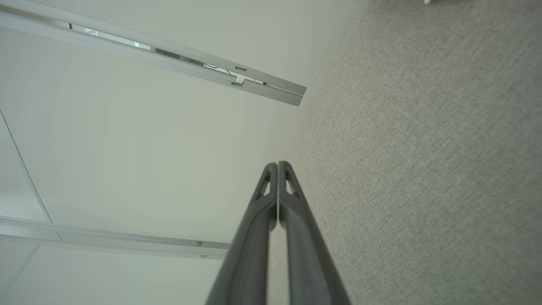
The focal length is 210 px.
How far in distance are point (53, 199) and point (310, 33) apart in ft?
4.29

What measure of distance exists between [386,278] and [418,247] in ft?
0.12

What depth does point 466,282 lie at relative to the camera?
112 millimetres

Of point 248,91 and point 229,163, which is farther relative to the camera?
point 229,163

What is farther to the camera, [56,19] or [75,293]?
[75,293]

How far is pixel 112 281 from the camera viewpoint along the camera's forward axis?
3.224 ft

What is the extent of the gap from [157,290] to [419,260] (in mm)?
1278

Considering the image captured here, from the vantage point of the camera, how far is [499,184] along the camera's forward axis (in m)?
0.11

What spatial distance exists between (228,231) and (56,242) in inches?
33.97

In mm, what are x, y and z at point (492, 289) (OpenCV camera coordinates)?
(116, 72, 101)

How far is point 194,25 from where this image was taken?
1.932ft

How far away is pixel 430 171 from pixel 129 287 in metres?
1.37

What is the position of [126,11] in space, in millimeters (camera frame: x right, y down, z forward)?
(-393, -382, 552)

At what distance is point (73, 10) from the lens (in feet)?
1.75

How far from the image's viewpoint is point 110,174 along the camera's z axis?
878 millimetres

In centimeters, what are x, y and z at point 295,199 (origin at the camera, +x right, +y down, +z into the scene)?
(1.0, 1.9, 8.0)

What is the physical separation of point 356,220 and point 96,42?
76.8 cm

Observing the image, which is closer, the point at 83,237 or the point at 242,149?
the point at 242,149

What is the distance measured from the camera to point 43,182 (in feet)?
2.85

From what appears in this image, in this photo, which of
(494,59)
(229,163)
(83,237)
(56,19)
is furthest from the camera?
(83,237)

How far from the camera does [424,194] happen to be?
0.14 meters

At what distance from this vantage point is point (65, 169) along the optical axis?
0.84 meters

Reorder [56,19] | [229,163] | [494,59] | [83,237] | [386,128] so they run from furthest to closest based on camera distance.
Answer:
1. [83,237]
2. [229,163]
3. [56,19]
4. [386,128]
5. [494,59]
